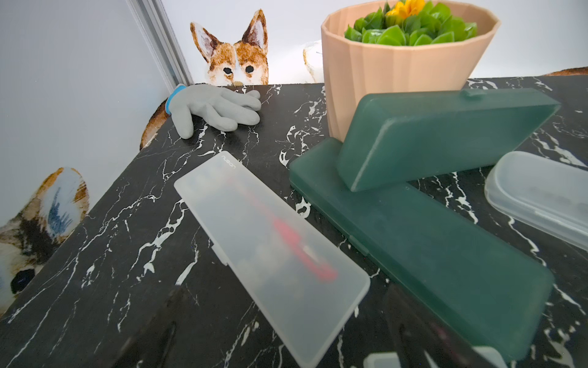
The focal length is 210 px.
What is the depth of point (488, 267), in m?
0.14
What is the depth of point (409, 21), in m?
0.16
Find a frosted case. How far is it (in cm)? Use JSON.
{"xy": [271, 251], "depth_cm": 16.3}
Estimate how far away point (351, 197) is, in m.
0.18
